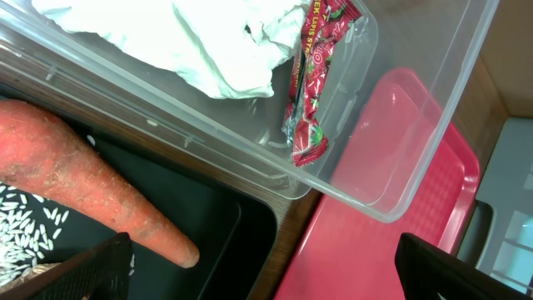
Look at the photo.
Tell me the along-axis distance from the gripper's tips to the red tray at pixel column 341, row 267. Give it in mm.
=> Roughly 141 mm
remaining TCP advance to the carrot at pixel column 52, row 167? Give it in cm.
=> Roughly 3.8 cm
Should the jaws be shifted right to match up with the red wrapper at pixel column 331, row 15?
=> Yes
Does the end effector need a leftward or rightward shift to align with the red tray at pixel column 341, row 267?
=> Right
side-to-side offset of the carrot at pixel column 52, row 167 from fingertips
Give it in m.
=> 0.099 m to the left
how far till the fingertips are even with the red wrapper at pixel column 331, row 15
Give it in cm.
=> Roughly 14.2 cm
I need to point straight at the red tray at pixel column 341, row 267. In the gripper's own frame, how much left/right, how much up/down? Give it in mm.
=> 84 mm to the right and 177 mm down
